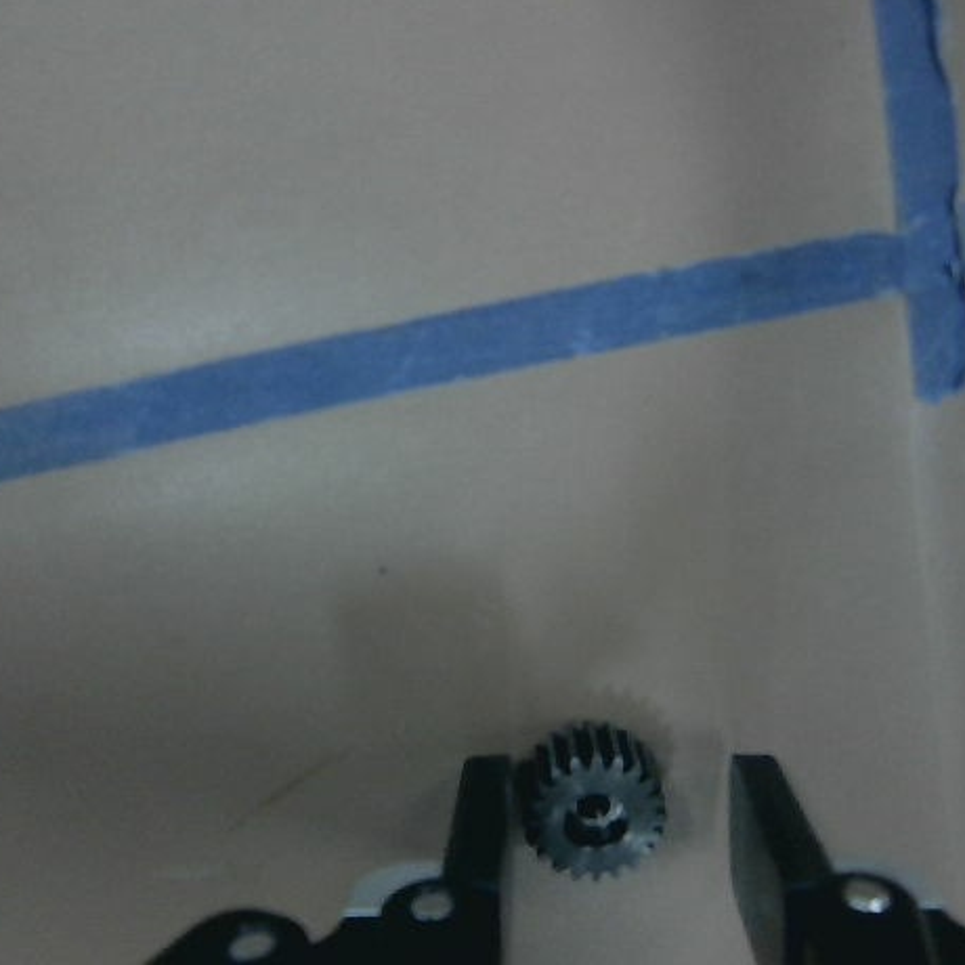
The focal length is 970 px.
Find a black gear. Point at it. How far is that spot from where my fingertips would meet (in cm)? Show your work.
Where the fingertips would meet: at (620, 814), depth ≈ 16.0 cm
Black gear: at (592, 798), depth ≈ 15.5 cm
Forward = object depth - fingertip depth = 15.5 - 16.0 = -0.5 cm
Right of the fingertips ≈ -0.5 cm
Down from the fingertips ≈ -0.5 cm
Straight-line distance = √(forward² + right² + down²) = √((-0.5)² + (-0.5)² + (-0.5)²) = 0.9 cm
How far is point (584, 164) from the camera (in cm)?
13.6
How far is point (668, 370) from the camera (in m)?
0.143
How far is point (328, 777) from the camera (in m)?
0.155
